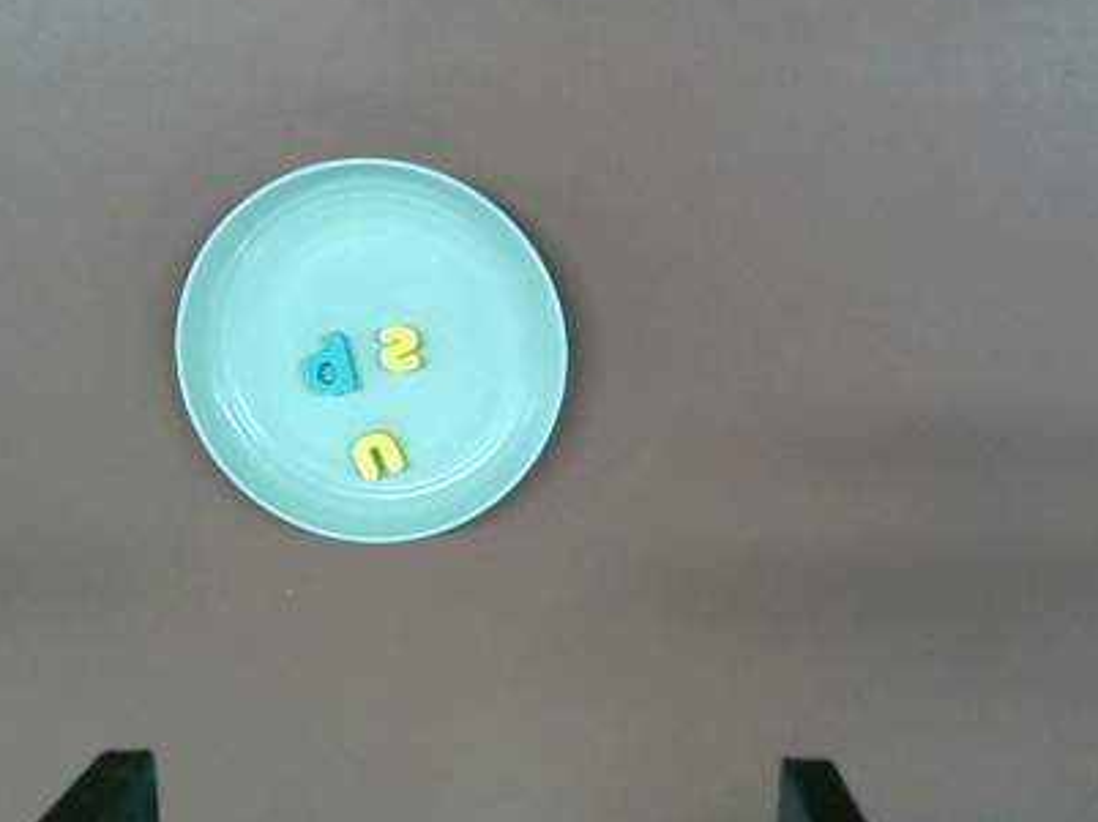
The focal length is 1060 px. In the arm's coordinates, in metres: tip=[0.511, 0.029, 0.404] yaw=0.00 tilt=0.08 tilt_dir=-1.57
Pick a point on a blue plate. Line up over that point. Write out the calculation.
Blue plate: pixel (350, 249)
Going straight down, the gripper lands at: (519, 363)
Error right in the image ≈ -0.085 m
Error up in the image ≈ 0.060 m
Image right, in the arm's axes = (cos(yaw), sin(yaw)) = (cos(0.00), sin(0.00)) = (1.000, 0.000)
Image up, in the arm's axes = (-sin(yaw), cos(yaw)) = (0.000, 1.000)
Move = error right × image right + error up × image up = -0.085 × (1.000, 0.000) + 0.060 × (0.000, 1.000) = (-0.085, 0.060) m
Goal = tip + move = (0.511, 0.029) + (-0.085, 0.060) = (0.426, 0.089) m
Distance to move = √((-0.085)² + 0.060²) = 0.104 m
Lined up before the move (within 0.02 m)? 0.104 ≥ 0.02, so no
